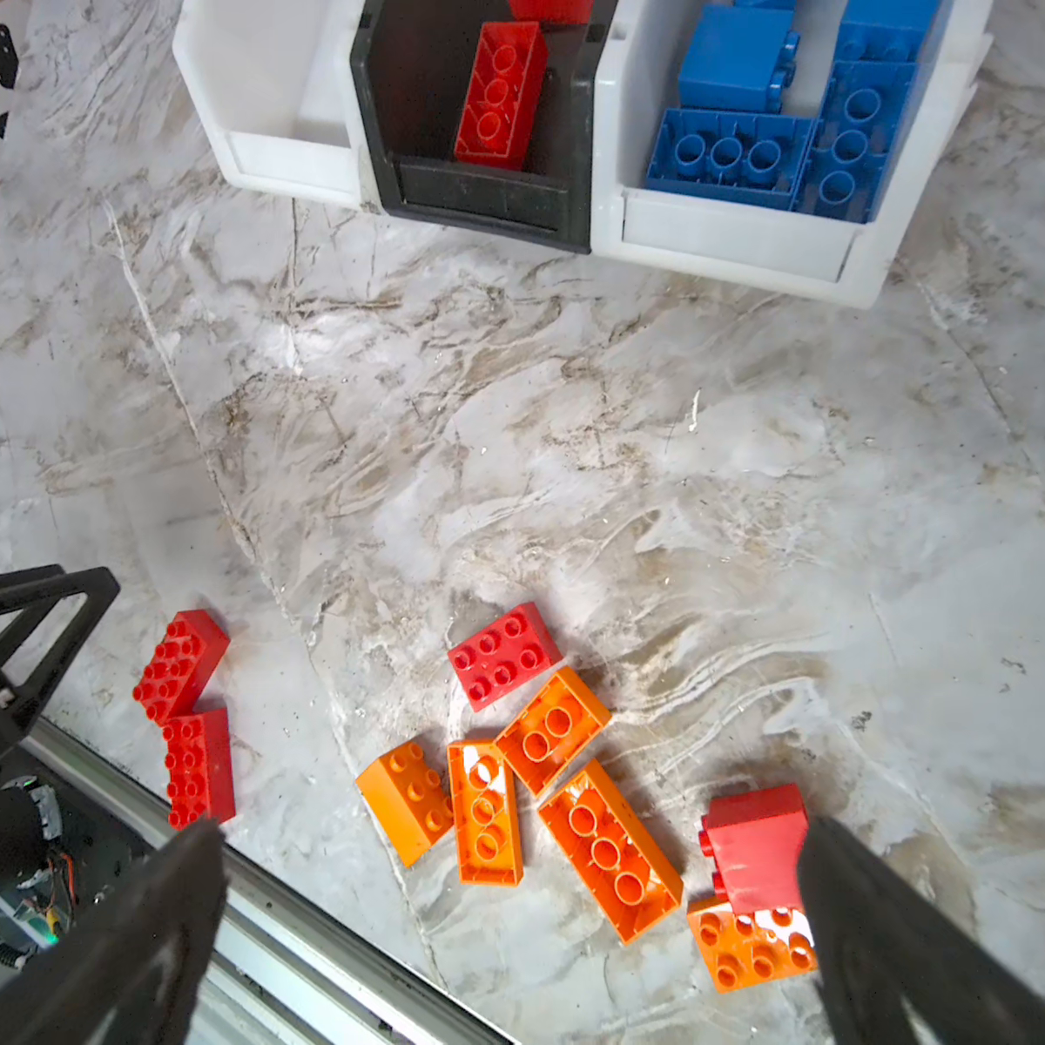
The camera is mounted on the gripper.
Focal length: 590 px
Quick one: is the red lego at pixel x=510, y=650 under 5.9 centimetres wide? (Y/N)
Y
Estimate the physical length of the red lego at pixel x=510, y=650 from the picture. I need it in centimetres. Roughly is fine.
5 centimetres
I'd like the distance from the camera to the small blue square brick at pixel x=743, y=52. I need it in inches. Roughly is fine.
10 inches
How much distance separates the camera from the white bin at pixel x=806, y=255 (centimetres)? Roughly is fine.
23 centimetres
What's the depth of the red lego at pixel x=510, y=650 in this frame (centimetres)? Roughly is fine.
29 centimetres
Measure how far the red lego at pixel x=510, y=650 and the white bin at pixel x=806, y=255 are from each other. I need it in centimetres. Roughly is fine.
20 centimetres
